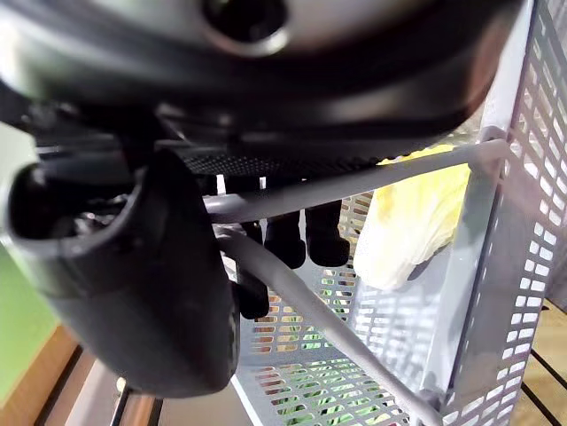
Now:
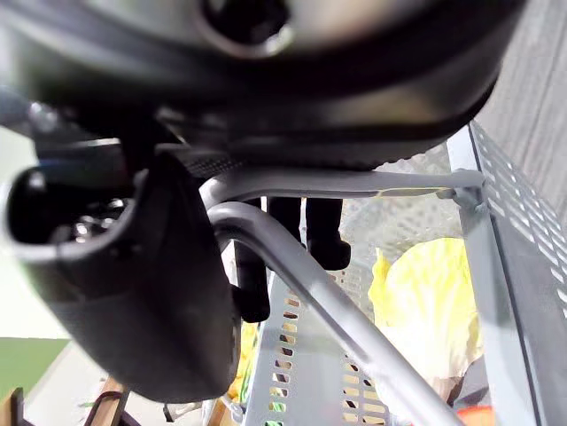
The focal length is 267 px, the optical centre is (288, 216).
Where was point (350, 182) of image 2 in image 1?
moved
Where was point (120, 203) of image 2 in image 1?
moved
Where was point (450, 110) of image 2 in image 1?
on the gripper
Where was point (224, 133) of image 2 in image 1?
on the gripper
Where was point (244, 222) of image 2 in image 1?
moved
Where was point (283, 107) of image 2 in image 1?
on the gripper
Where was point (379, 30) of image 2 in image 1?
on the gripper
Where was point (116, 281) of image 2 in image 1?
on the gripper
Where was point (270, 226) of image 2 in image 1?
moved
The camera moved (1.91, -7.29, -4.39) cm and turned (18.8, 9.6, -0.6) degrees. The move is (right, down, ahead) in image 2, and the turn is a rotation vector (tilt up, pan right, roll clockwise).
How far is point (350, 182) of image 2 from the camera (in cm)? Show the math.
Match in image 1: it moved, so can't triangulate
Depth by eye ≈ 8.5 cm
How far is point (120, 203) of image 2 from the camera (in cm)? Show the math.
Match in image 1: it moved, so can't triangulate
Depth by eye ≈ 4.5 cm
